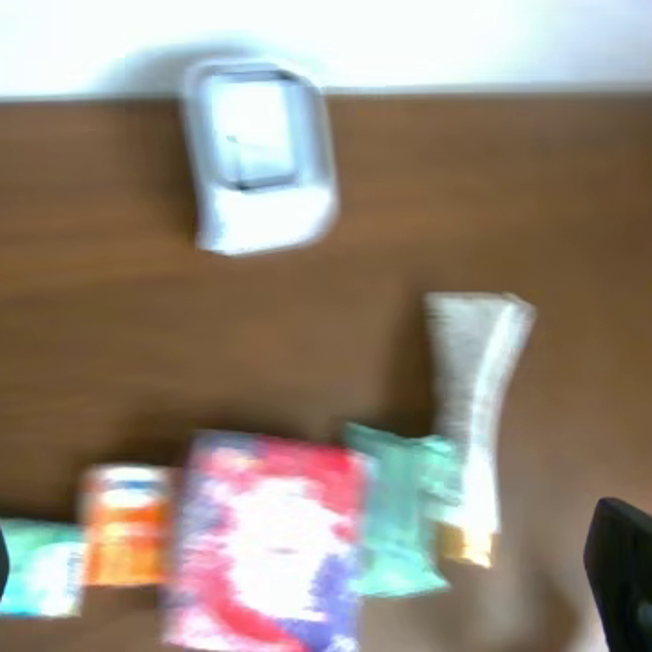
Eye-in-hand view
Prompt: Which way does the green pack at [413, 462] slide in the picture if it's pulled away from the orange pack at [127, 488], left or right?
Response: right

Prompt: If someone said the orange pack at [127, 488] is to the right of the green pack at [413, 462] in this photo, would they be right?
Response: no

